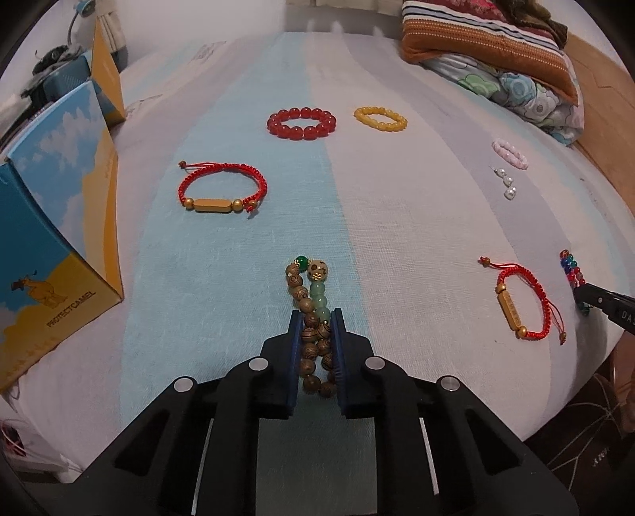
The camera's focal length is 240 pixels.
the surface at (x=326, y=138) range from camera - 22 cm
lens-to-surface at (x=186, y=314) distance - 12 cm
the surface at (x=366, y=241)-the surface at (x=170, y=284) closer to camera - the surface at (x=170, y=284)
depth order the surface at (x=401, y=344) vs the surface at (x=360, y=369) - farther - the surface at (x=401, y=344)
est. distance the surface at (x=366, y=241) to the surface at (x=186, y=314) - 12 cm
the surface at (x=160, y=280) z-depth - 13 cm
